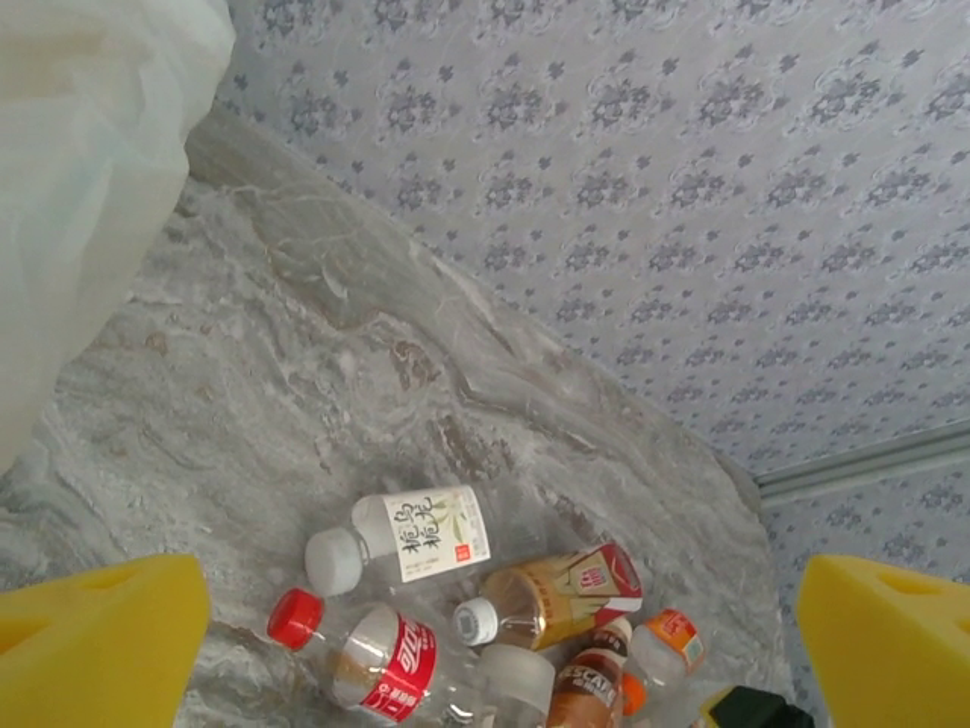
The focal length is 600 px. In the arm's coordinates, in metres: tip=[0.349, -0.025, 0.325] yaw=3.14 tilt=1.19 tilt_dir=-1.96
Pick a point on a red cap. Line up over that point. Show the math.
Red cap: pixel (297, 613)
Going straight down, the gripper lands at: (55, 702)
Error right in the image: about 0.093 m
Error up in the image: about 0.046 m
Image right, in the arm's axes = (cos(yaw), sin(yaw)) = (cos(3.14), sin(3.14)) = (-1.000, 0.002)
Image up, in the arm's axes = (-sin(yaw), cos(yaw)) = (-0.002, -1.000)
Move = error right * image right + error up * image up = 0.093 * (-1.000, 0.002) + 0.046 * (-0.002, -1.000) = (-0.093, -0.046) m
Goal = tip + move = (0.349, -0.025) + (-0.093, -0.046) = (0.256, -0.071) m
Distance to move = sqrt((-0.093)^2 + (-0.046)^2) = 0.104 m
Already lined up (within 0.02 m)? 0.104 >= 0.02, so no
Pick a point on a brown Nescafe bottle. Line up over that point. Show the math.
Brown Nescafe bottle: pixel (587, 683)
Going straight down, the gripper lands at: (55, 702)
Error right in the image: about 0.341 m
Error up in the image: about 0.028 m
Image right, in the arm's axes = (cos(yaw), sin(yaw)) = (cos(3.14), sin(3.14)) = (-1.000, 0.002)
Image up, in the arm's axes = (-sin(yaw), cos(yaw)) = (-0.002, -1.000)
Move = error right * image right + error up * image up = 0.341 * (-1.000, 0.002) + 0.028 * (-0.002, -1.000) = (-0.341, -0.027) m
Goal = tip + move = (0.349, -0.025) + (-0.341, -0.027) = (0.008, -0.052) m
Distance to move = sqrt((-0.341)^2 + (-0.027)^2) = 0.342 m
Already lined up (within 0.02 m)? 0.342 >= 0.02, so no
